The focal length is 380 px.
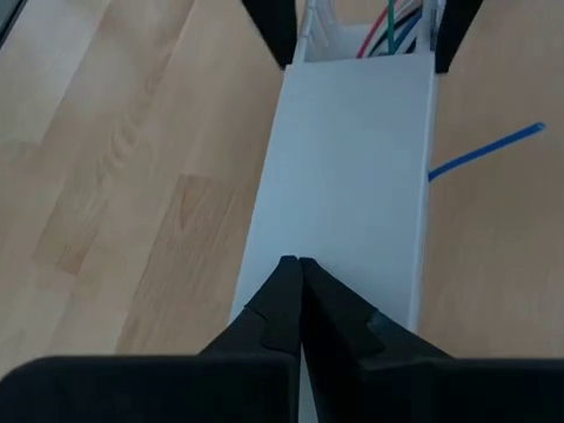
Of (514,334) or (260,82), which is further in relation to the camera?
(260,82)

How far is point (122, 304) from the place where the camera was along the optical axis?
200 mm

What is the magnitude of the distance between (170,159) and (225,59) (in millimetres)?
69

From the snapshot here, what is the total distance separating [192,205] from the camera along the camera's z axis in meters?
0.206

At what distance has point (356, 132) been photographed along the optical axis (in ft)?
0.395

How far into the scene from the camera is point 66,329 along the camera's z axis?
0.677 feet

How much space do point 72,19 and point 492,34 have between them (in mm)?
286

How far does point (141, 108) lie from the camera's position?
237mm

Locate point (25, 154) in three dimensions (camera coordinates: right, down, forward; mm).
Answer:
(-179, -40, 258)

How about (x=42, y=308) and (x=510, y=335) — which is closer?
(x=510, y=335)

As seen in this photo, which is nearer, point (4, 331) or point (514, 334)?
point (514, 334)

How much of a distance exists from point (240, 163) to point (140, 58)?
11.3cm

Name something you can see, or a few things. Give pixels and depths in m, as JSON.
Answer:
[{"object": "thin blue strip", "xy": [484, 150], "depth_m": 0.165}]

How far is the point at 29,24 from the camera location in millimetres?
304

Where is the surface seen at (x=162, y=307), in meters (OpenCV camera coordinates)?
(-0.061, 0.049, 0.192)

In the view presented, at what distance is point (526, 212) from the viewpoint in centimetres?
15.3

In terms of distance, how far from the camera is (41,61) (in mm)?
281
